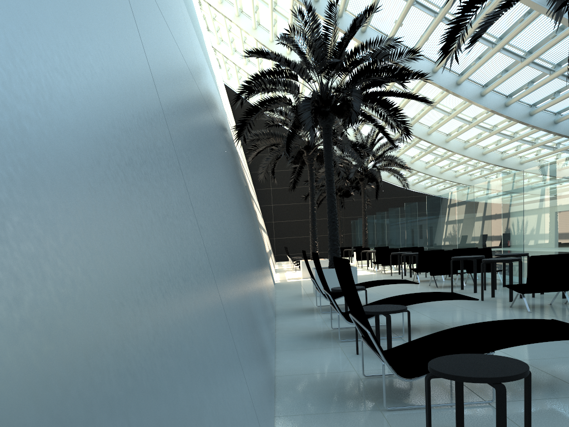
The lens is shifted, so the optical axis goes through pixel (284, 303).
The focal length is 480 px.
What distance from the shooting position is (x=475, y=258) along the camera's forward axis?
1034 cm

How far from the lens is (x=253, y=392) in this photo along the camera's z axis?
2.87 meters

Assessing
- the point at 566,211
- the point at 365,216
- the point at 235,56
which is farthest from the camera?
the point at 235,56

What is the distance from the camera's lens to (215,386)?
1.85 metres

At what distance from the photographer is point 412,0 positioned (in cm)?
1378

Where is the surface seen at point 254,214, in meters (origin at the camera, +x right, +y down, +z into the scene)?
(-0.98, -2.88, 15.61)

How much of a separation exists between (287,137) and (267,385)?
1073 cm

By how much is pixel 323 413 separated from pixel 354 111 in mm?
7917

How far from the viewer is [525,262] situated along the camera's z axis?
11.4m

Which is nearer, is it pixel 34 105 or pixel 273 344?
pixel 34 105

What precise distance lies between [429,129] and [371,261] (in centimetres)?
734

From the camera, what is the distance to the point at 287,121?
694 inches

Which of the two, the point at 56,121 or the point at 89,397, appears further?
the point at 56,121

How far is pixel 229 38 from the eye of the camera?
26259mm

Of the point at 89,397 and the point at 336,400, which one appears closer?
the point at 89,397

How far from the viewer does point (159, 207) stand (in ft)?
5.81

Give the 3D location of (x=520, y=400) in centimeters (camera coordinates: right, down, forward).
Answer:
(180, 74, 369)

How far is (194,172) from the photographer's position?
3074mm

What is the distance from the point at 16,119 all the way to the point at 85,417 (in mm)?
523

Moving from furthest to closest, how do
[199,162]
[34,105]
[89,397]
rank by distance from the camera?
1. [199,162]
2. [34,105]
3. [89,397]

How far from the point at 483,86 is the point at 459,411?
17540 millimetres

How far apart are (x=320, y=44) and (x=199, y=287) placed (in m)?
10.2

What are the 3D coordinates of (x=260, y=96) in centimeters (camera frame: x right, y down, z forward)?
(-164, -1406, 3289)
